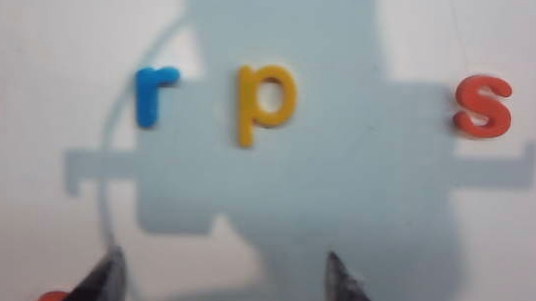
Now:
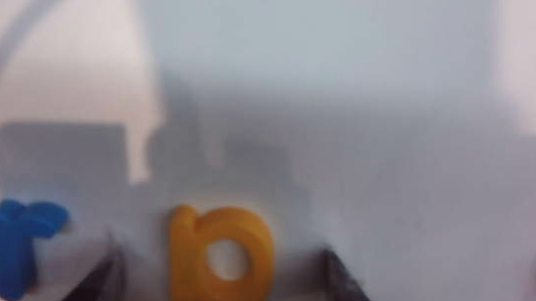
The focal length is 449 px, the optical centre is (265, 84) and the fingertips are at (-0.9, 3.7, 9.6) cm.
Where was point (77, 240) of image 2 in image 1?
[183, 91]
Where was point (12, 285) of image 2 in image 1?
[147, 114]
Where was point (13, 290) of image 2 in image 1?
[147, 118]
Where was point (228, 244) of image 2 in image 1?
[271, 86]
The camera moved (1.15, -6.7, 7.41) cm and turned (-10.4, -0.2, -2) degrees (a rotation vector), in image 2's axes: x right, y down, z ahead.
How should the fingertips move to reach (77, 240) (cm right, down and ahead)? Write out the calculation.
In image 1: (183, 91)
Lens distortion: small
Without the rotation = (183, 91) rotated by (10.4, 0.2, 2) degrees = (185, 6)
Parallax in y = 6 - 240 = -234 px
Pixels from centre = 6 - 84 = -78 px
Depth = (focal length * move down - pixels from centre * move ahead) / parallax = (449 * (-6.7) - (-78) * 7.41) / (-234) = (-3008.3 - (-577.98)) / (-234) = -2430.32 / (-234) = 10.4 cm
Right of the camera = (x - centre x) * depth / focal length = (77 - 265) * 10.4 / 449 = -4.4 cm
Down from the camera = (y - centre y) * depth / focal length = (240 - 84) * 10.4 / 449 = 3.6 cm
From the fingertips = (right, down, depth) - fingertips = (-4.4, 3.6, 10.4) - (-0.9, 3.7, 9.6) = (-3.5, -0.1, 0.8) cm
Would closing now pinch that exact spot? maybe
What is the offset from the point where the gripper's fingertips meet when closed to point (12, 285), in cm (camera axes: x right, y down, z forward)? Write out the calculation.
In image 1: (147, 114)
Lens distortion: small
Without the rotation = (147, 114) rotated by (10.4, 0.2, 2) degrees = (149, 28)
Parallax in y = 28 - 285 = -257 px
Pixels from centre = 28 - 84 = -56 px
Depth = (focal length * move down - pixels from centre * move ahead) / parallax = (449 * (-6.7) - (-56) * 7.41) / (-257) = (-3008.3 - (-414.96)) / (-257) = -2593.34 / (-257) = 10.1 cm
Right of the camera = (x - centre x) * depth / focal length = (12 - 265) * 10.1 / 449 = -5.7 cm
Down from the camera = (y - centre y) * depth / focal length = (285 - 84) * 10.1 / 449 = 4.5 cm
From the fingertips = (right, down, depth) - fingertips = (-5.7, 4.5, 10.1) - (-0.9, 3.7, 9.6) = (-4.8, 0.8, 0.5) cm
Would closing now pinch that exact spot? maybe
